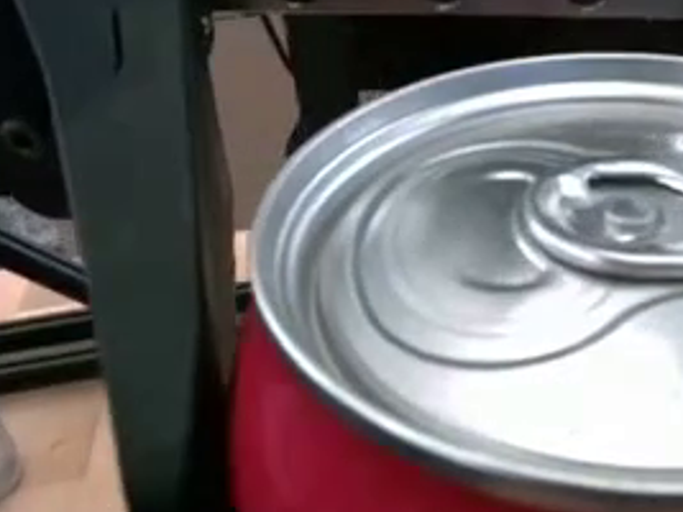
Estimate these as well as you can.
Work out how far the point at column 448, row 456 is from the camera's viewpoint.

It's roughly 0.045 metres from the lens.

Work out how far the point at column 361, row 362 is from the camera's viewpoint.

It's roughly 0.052 metres from the lens.

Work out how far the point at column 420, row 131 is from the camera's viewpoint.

It's roughly 0.069 metres from the lens.

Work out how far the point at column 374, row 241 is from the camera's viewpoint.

It's roughly 0.059 metres from the lens.

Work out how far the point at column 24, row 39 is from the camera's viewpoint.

It's roughly 0.116 metres from the lens.

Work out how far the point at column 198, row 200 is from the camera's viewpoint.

It's roughly 0.078 metres from the lens.

